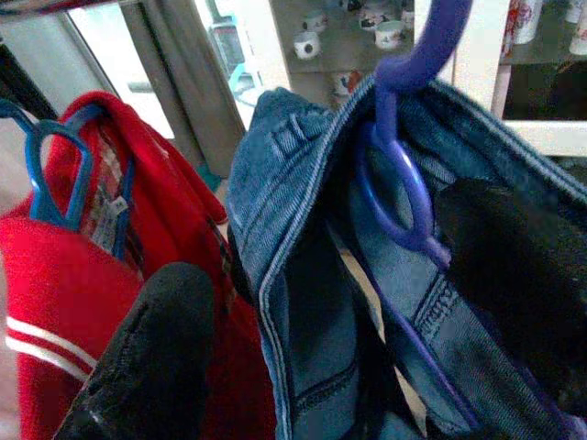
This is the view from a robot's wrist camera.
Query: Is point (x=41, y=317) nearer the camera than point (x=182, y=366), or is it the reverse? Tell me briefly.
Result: Point (x=182, y=366) is nearer the lens.
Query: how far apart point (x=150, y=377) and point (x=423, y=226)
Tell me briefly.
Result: Around 7.5cm.
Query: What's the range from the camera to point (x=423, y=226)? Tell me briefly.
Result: Depth: 10.1cm.
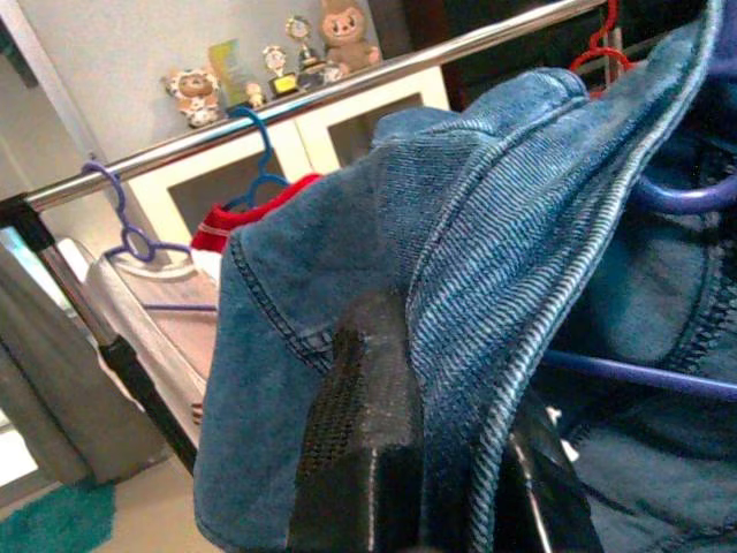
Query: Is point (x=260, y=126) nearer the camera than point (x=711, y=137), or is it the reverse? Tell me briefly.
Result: Point (x=711, y=137) is nearer the lens.
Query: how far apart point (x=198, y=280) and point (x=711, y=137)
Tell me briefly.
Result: Around 44.0cm.
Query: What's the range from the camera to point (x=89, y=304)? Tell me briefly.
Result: Depth: 49.8cm.
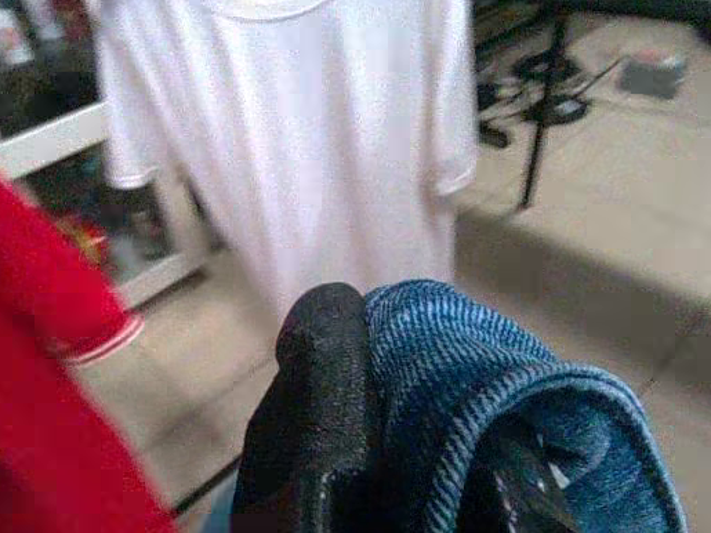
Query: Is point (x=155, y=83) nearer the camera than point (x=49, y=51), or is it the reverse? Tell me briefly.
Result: Point (x=155, y=83) is nearer the lens.
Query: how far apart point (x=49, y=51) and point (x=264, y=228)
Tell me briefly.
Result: Around 58.6cm.
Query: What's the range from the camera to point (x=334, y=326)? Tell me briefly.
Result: Depth: 7.6cm.
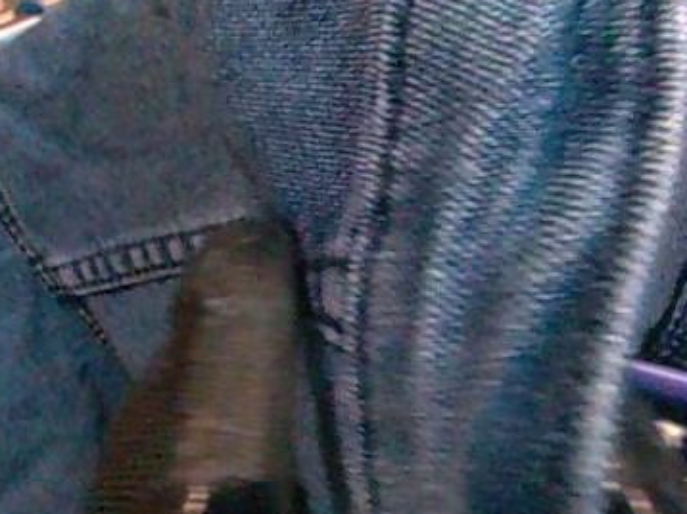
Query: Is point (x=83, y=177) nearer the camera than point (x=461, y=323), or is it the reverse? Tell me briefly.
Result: Point (x=461, y=323) is nearer the lens.
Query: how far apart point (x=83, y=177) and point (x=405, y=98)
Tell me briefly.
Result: Around 7.3cm.
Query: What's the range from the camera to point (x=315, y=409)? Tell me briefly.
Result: Depth: 10.3cm.
